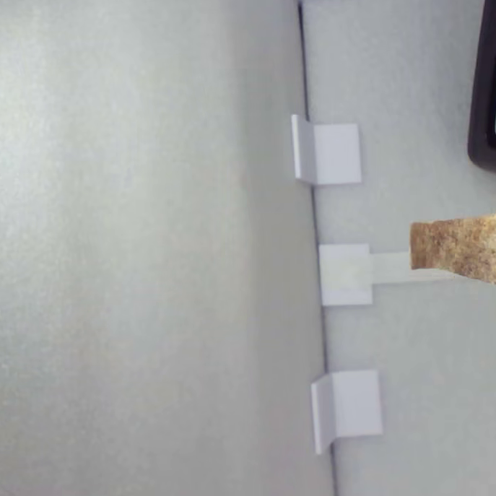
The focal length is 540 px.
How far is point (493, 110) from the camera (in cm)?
54.3
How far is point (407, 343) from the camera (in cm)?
64.6
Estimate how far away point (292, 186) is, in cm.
56.6
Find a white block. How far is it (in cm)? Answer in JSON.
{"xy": [344, 390], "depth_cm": 63.4}
